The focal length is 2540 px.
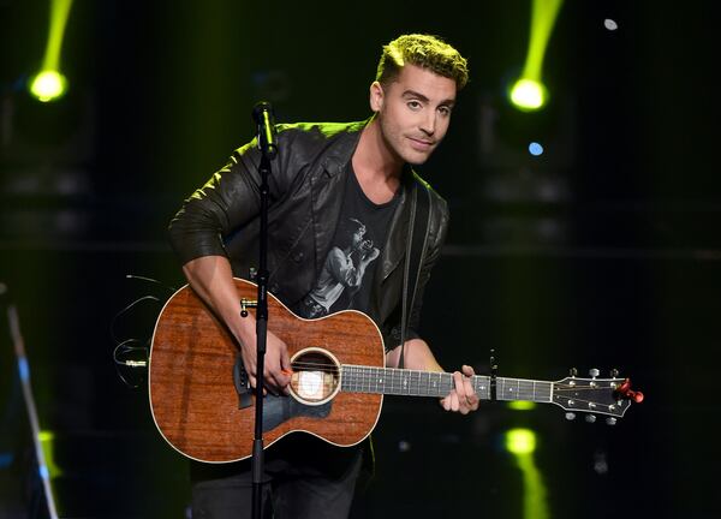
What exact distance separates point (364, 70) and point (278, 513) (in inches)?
628

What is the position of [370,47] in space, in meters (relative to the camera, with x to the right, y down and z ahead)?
(0.09, -1.89, 22.72)

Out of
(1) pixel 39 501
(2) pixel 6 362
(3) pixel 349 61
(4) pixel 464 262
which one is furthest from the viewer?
(3) pixel 349 61

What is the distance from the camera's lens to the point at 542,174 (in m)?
23.7

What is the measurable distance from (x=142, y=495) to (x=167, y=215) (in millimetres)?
10978

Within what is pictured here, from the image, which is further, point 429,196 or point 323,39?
point 323,39

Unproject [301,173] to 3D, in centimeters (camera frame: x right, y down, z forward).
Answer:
(-17, -25, 737)

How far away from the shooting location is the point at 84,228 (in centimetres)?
2087

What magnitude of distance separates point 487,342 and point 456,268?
11.2ft

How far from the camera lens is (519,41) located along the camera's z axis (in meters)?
22.2

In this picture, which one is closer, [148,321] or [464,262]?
[148,321]

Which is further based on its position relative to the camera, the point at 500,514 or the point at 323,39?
the point at 323,39

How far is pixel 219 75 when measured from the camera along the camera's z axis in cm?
2259

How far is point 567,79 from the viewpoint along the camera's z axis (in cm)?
2264

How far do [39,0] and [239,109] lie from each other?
201 centimetres

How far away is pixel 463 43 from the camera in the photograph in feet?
73.3

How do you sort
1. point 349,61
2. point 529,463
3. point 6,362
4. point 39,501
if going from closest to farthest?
point 39,501 < point 529,463 < point 6,362 < point 349,61

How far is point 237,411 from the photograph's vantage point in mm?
7066

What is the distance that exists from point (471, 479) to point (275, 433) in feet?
14.8

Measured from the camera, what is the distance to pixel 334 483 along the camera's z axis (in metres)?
7.28

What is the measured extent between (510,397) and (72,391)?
673 cm

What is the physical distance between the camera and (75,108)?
22.7 metres

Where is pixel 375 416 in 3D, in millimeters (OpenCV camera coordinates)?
(43, 445, 7219)
